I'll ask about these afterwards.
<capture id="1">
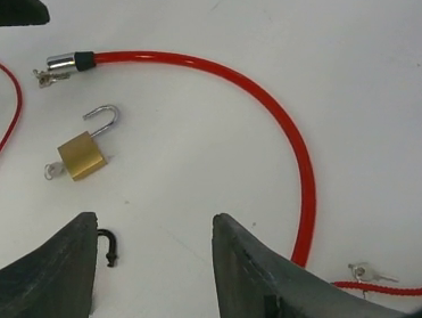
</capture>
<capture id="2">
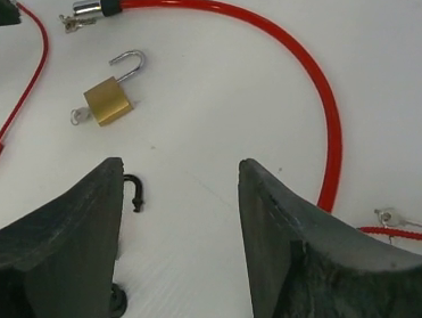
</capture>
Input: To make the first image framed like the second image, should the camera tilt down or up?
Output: down
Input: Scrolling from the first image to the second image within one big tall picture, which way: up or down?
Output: down
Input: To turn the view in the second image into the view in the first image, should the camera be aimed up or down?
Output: up
